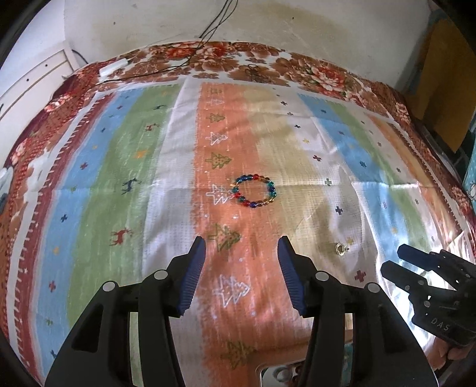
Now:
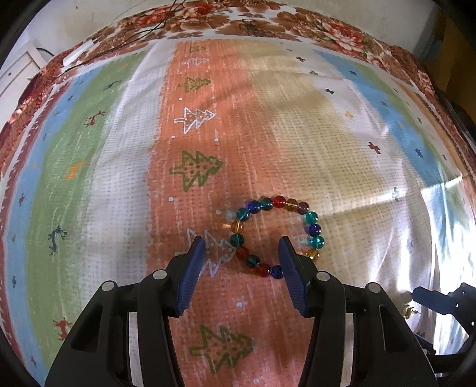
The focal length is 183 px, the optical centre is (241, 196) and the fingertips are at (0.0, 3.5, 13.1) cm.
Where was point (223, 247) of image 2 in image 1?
[229, 193]
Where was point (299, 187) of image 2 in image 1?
[266, 172]
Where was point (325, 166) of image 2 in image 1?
[282, 165]
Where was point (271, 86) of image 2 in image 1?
[260, 123]
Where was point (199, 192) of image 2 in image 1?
[219, 170]
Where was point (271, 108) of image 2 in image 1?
[258, 136]
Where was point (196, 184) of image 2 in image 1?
[218, 167]
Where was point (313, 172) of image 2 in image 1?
[275, 167]
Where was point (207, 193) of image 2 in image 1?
[223, 171]
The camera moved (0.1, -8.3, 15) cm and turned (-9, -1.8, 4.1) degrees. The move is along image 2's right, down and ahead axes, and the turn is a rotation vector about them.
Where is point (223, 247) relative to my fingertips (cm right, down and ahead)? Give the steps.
Same point in image 1: (229, 193)
Lens distortion: small
With the camera's turn undone = (229, 193) rotated by (9, 1.8, -4.1) degrees = (233, 165)
Parallax in y = 165 - 247 = -82 px
Pixels from centre = 165 - 196 = -31 px
Depth = (focal length × move down - pixels from centre × move ahead) / parallax = (183 × (-8.3) - (-31) × 15) / (-82) = (-1518.9 - (-465)) / (-82) = -1053.9 / (-82) = 12.9 cm
Right of the camera = (x - centre x) × depth / focal length = (223 - 241) × 12.9 / 183 = -1.3 cm
Down from the camera = (y - centre y) × depth / focal length = (247 - 196) × 12.9 / 183 = 3.6 cm
From the fingertips = (right, down, depth) - fingertips = (-1.3, 3.6, 12.9) - (0.0, 3.5, 13.1) = (-1.3, 0.1, -0.2) cm
Would the fingertips close on that exact spot? yes
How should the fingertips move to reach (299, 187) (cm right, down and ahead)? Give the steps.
Same point in image 1: (266, 172)
Lens distortion: small
With the camera's turn undone = (266, 172) rotated by (9, 1.8, -4.1) degrees = (270, 140)
Parallax in y = 140 - 187 = -47 px
Pixels from centre = 140 - 196 = -56 px
Depth = (focal length × move down - pixels from centre × move ahead) / parallax = (183 × (-8.3) - (-56) × 15) / (-47) = (-1518.9 - (-840)) / (-47) = -678.9 / (-47) = 14.4 cm
Right of the camera ≈ 4.8 cm
Down from the camera ≈ -0.7 cm
From the fingertips = (right, down, depth) - fingertips = (4.8, -0.7, 14.4) - (0.0, 3.5, 13.1) = (4.8, -4.2, 1.3) cm
Would the fingertips close on that exact spot? no
